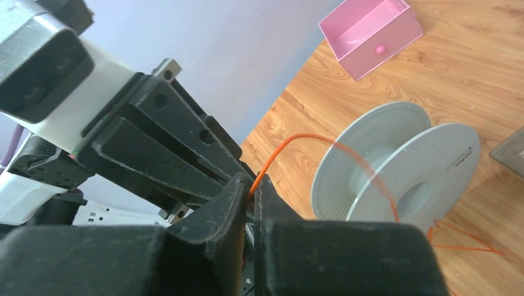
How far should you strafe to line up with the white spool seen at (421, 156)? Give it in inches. 6.6 inches to the right.
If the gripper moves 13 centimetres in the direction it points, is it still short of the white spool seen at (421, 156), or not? No.
